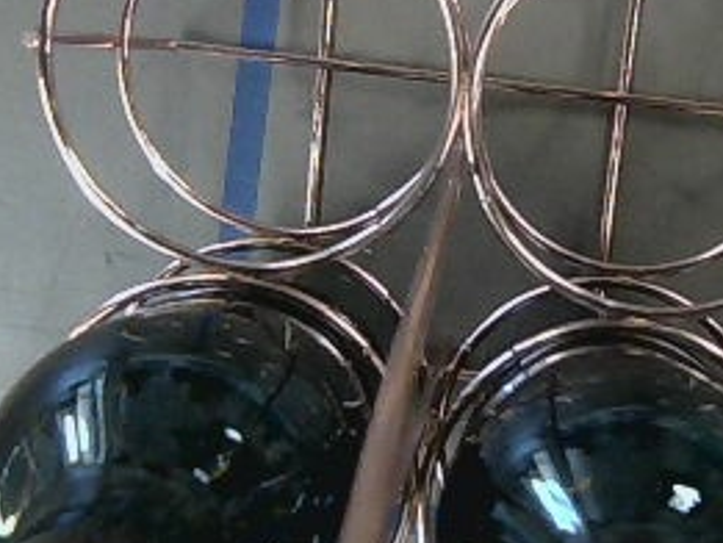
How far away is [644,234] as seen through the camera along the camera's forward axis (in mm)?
376

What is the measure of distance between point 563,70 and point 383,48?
0.173ft

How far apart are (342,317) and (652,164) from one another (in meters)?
0.134

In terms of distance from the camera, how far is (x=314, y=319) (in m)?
0.282

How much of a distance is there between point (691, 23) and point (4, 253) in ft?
0.704

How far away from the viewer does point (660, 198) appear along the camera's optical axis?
373mm

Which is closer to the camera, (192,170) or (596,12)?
(596,12)

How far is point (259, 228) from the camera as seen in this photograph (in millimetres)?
356

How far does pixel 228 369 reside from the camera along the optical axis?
0.784 feet

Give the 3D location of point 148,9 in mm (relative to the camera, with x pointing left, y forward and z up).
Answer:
(61, 384, 76)

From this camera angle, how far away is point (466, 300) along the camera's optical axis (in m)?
0.385

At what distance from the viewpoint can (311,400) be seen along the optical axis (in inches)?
9.66

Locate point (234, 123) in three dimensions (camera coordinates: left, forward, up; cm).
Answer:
(3.7, 38.6, 4.3)

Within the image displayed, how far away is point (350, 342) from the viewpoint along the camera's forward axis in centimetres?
28.2

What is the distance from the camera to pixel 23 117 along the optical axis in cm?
39.5

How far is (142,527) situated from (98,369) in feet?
0.163

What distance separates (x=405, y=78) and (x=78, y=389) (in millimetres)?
172

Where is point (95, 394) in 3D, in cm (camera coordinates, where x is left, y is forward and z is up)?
(4.6, 23.5, -2.2)

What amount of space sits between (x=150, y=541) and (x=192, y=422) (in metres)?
0.039
